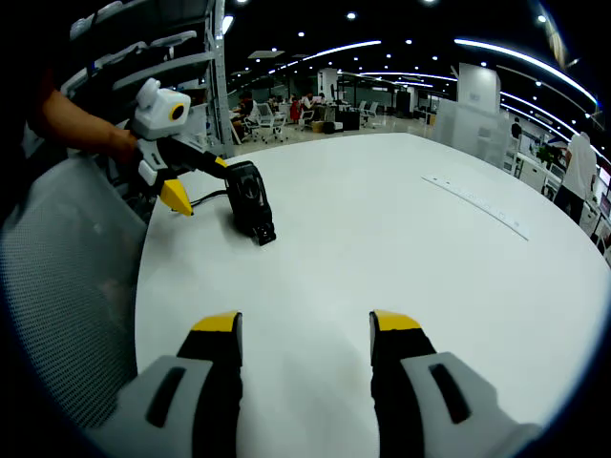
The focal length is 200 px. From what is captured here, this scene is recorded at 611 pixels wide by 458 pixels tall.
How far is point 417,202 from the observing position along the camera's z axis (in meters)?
0.324

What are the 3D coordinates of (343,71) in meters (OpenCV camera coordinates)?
(1.084, -4.929, 4.768)

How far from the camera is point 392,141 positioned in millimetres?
740

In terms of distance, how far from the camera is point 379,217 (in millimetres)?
290

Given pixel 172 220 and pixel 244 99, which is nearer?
pixel 172 220

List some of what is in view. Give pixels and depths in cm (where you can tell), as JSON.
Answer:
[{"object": "grey mesh chair", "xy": [67, 287]}, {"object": "tape measure", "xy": [250, 200], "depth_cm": 24.6}]

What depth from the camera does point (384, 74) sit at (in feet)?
15.528

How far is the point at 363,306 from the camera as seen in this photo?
0.174 m

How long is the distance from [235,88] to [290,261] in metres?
6.583

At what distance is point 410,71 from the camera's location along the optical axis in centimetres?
432.8

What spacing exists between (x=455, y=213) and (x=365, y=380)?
0.321 metres

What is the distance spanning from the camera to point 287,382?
0.120m

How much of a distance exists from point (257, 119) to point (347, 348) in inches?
166.36

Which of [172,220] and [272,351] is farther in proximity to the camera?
[172,220]

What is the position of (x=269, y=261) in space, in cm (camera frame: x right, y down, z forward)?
(-4.4, 3.7, 22.6)

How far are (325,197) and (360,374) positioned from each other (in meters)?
0.276

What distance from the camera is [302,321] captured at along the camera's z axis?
0.542 ft

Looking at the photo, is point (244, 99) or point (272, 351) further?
point (244, 99)
